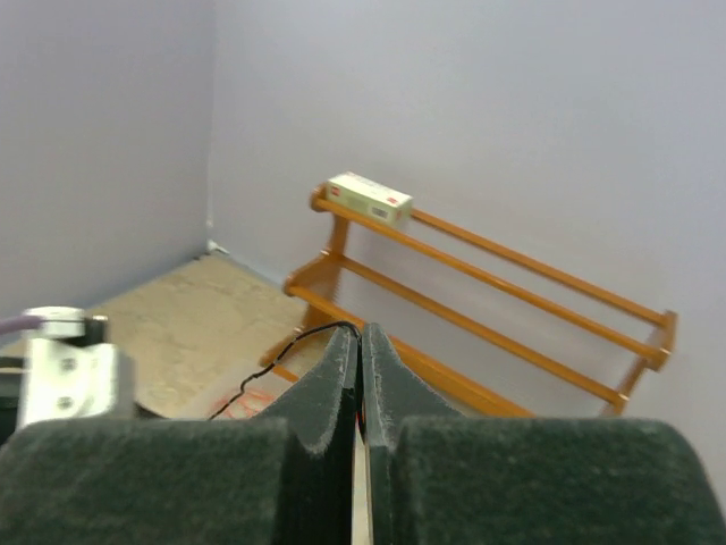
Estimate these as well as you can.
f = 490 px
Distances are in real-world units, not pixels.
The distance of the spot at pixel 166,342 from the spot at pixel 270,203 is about 33.0 cm.
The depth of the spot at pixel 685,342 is 65.7 cm.
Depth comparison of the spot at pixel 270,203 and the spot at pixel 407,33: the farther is the spot at pixel 270,203.
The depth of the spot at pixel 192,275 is 100.1 cm.
